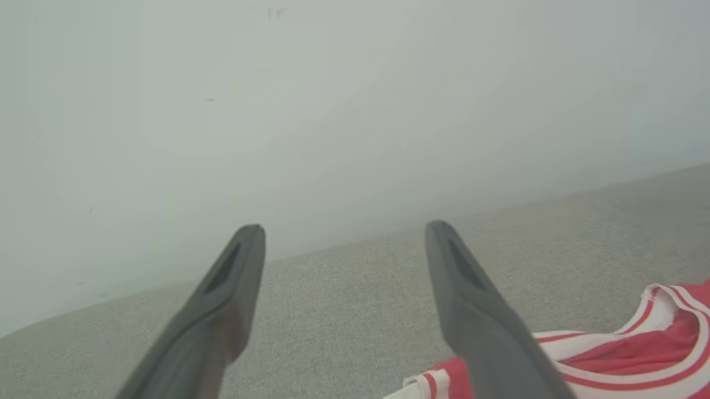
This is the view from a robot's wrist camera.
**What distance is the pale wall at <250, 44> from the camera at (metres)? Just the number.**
0.516

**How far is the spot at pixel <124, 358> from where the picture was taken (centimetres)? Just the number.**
33.2

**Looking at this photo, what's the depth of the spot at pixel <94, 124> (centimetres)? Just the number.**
52.1

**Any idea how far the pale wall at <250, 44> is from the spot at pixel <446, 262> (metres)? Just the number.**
0.500

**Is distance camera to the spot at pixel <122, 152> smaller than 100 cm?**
Yes

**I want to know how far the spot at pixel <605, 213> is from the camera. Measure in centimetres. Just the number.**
42.1

